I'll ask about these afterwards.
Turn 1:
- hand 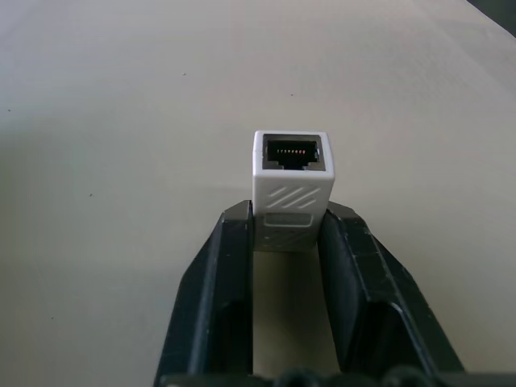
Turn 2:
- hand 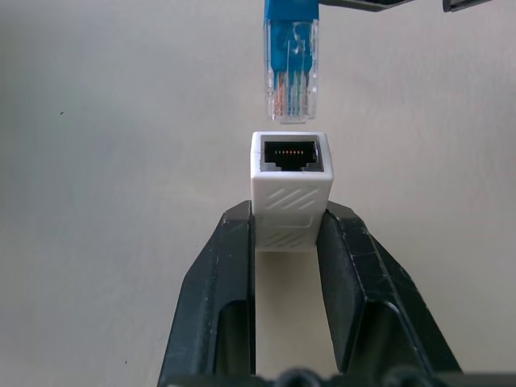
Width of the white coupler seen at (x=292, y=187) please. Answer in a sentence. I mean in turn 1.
For the white coupler seen at (x=292, y=187), the width is 2 centimetres.

